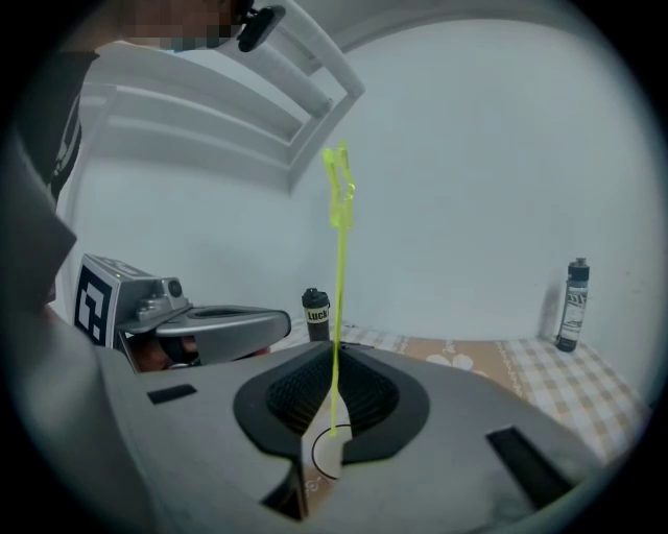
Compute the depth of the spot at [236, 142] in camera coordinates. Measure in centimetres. 58.7 cm
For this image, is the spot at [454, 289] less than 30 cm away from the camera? No
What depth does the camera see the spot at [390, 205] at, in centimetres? 54.4 cm
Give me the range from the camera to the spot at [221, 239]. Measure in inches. 22.2 in
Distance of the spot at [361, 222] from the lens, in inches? 24.2 in
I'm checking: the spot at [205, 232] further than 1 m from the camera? No
